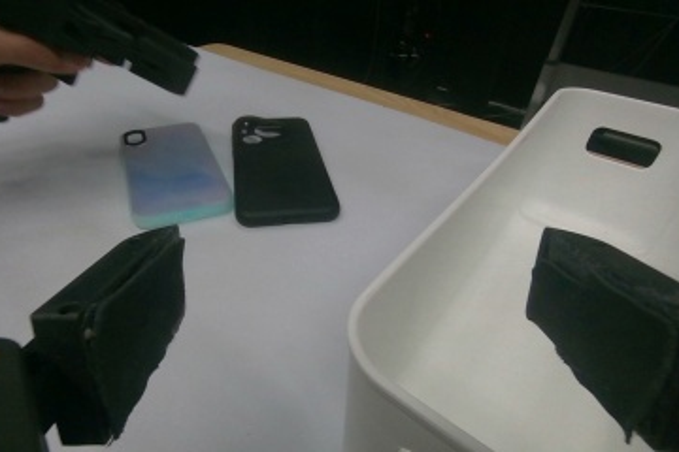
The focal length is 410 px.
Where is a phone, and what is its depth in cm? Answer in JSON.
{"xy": [285, 194], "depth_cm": 31.1}
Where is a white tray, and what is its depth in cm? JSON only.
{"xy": [463, 385], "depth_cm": 20.2}
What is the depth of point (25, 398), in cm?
5.2
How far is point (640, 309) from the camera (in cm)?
6.3
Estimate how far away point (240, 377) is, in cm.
20.3
